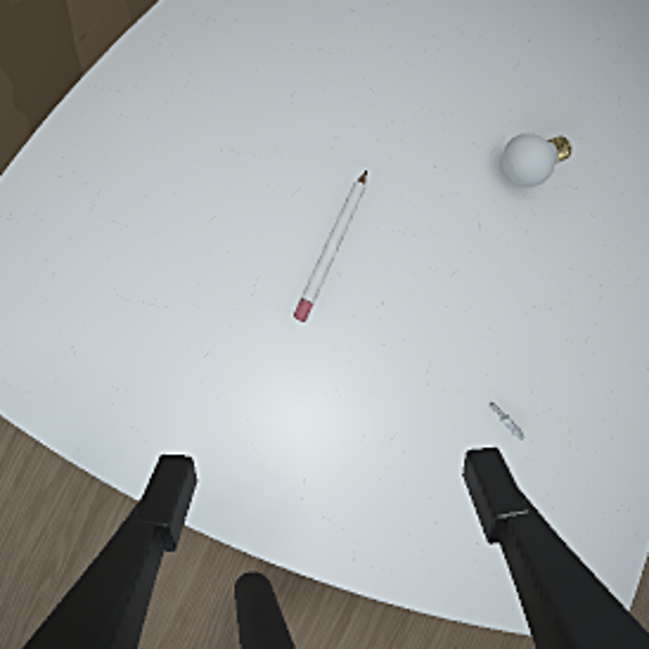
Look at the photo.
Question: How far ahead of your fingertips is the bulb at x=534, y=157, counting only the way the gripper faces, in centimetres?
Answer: Approx. 33.3 centimetres

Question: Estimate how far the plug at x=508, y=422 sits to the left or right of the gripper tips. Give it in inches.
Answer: 5.9 inches right

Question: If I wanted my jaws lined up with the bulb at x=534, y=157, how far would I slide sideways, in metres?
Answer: 0.195 metres right

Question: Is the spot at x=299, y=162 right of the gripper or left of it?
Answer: Left

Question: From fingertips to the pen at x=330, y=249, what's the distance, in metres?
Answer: Approx. 0.278 metres

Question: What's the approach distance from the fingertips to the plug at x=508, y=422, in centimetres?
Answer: Approx. 22.2 centimetres

